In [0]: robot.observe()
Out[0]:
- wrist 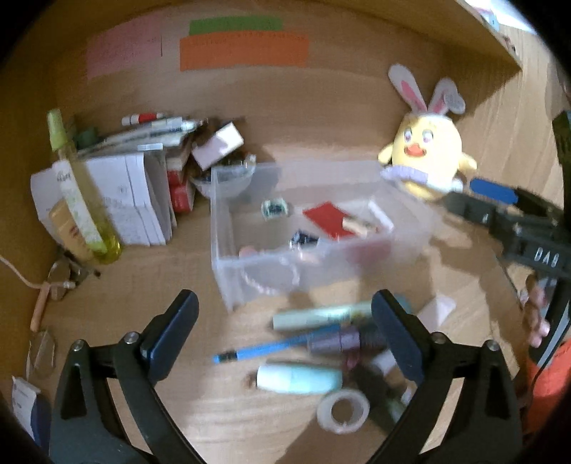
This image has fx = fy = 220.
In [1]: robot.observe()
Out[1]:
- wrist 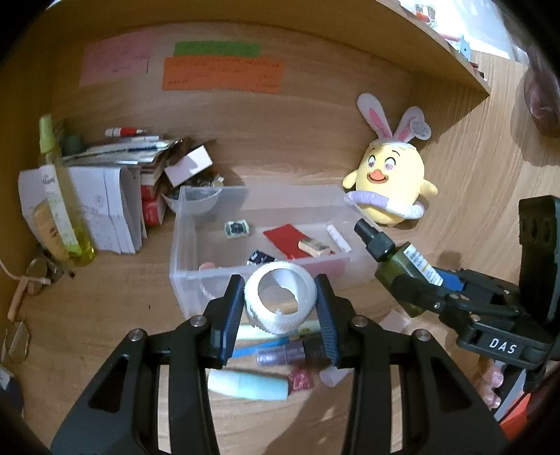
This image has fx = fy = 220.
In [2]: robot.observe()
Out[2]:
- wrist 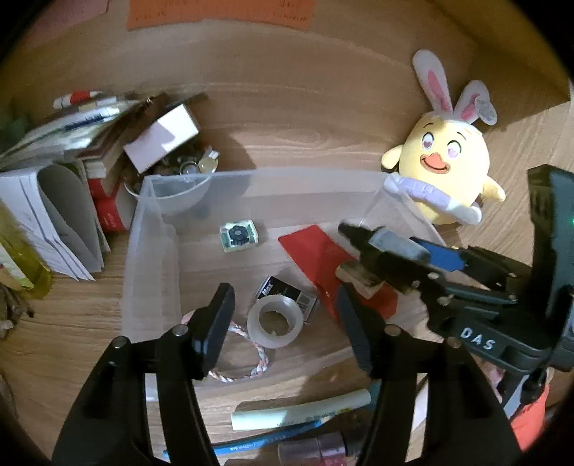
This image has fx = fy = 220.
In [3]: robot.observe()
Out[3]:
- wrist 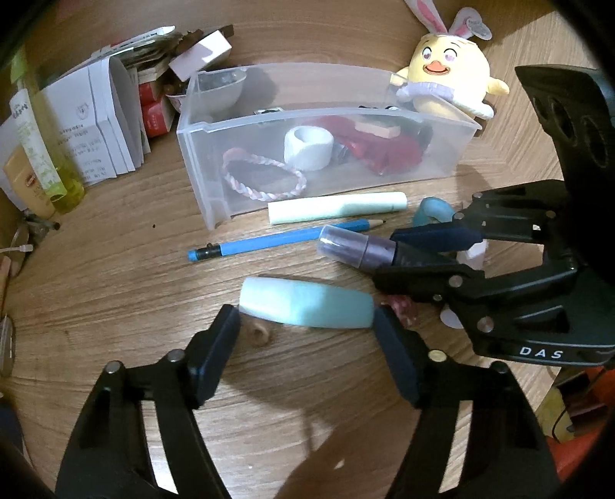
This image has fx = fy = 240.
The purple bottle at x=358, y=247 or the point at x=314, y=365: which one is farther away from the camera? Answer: purple bottle at x=358, y=247
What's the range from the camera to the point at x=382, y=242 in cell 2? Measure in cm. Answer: 16.0
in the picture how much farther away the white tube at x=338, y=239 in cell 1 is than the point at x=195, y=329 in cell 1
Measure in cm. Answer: 27.3
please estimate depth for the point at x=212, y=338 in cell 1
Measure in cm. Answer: 7.2
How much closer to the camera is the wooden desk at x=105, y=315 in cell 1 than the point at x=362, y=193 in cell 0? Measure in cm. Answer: 18.7
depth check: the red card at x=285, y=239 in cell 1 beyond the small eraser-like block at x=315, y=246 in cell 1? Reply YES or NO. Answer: YES
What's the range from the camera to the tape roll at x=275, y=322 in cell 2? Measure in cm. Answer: 17.6
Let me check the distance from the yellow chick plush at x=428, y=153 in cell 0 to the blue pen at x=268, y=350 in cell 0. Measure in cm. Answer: 38.7
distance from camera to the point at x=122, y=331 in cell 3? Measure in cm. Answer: 10.8
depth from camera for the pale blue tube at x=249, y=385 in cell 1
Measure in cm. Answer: 14.9
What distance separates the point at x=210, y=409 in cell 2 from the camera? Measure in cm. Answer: 11.7
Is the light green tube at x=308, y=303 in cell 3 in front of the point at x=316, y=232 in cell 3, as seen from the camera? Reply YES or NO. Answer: YES
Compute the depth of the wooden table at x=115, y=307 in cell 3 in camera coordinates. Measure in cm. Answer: 11.5
